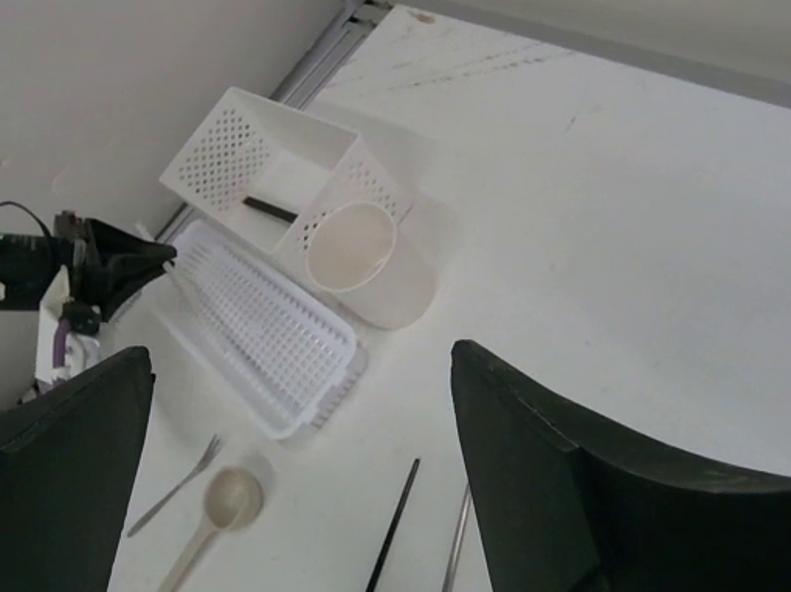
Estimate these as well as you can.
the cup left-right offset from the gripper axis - Right 3.9 cm.
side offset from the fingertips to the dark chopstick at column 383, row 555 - Right 4.7 cm.
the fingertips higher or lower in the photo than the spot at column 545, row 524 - Higher.
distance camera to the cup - 49.8 cm.
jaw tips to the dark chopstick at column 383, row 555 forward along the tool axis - 4.0 cm.
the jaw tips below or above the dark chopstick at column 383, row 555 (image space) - Above.
